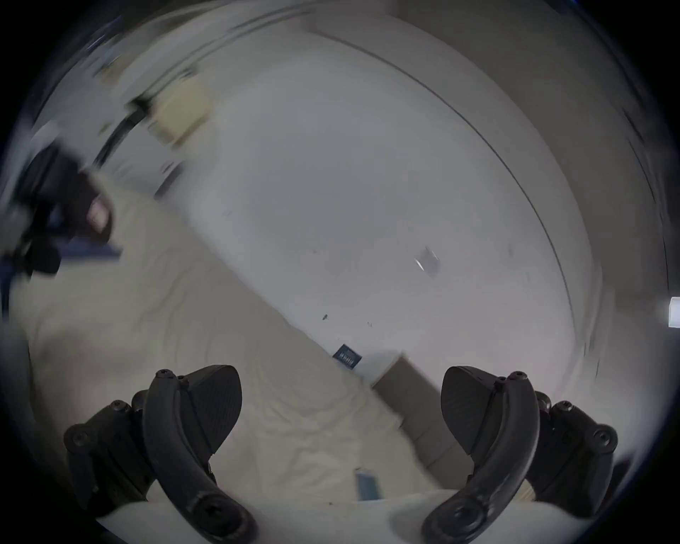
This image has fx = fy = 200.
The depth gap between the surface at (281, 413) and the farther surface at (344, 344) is 0.9 m.
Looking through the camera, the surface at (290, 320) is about 1.3 m away.
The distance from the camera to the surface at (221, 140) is 1.2 m.
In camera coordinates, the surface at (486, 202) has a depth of 1.5 m.
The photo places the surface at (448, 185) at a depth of 1.5 m.
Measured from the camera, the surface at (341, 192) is 1.3 m away.
